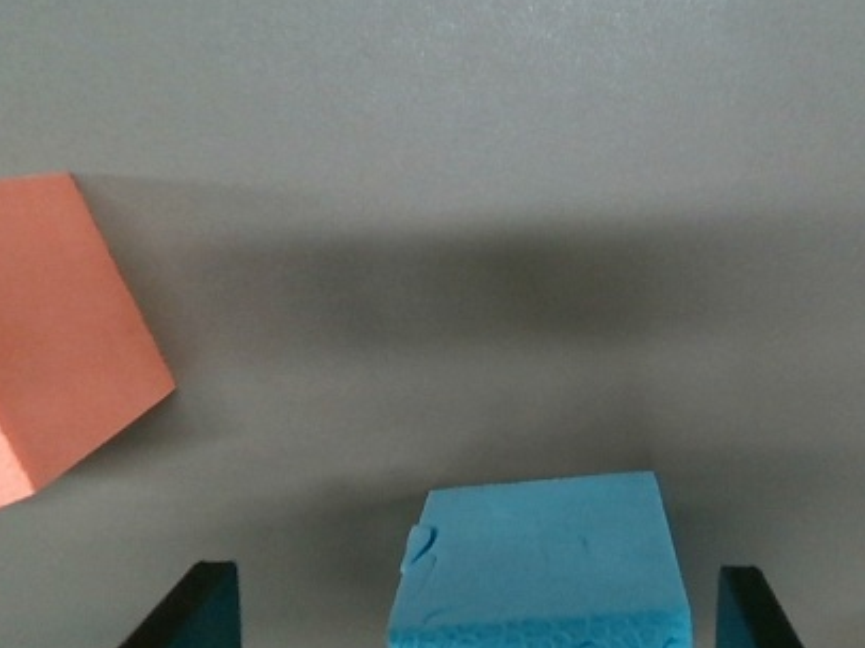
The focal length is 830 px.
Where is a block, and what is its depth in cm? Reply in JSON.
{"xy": [537, 621], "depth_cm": 15.2}
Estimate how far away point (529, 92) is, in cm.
19.6
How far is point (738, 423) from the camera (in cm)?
21.2
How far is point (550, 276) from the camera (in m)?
0.205
